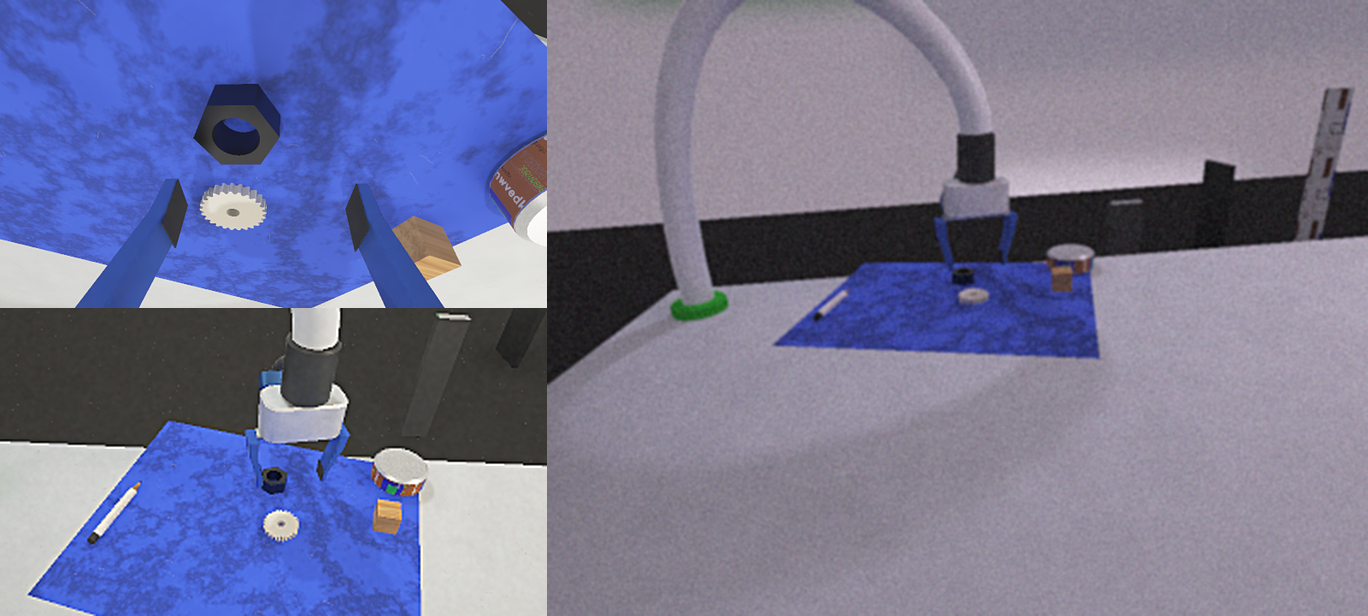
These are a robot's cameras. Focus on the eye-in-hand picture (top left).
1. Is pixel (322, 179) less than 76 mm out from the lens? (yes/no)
no
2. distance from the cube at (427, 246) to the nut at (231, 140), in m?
I get 0.159 m.
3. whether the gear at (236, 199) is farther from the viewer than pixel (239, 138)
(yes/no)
yes
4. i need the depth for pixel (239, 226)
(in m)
I'd say 0.211 m.
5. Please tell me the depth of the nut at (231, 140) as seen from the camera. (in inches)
Around 5.8 in.
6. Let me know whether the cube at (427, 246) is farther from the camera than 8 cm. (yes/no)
yes
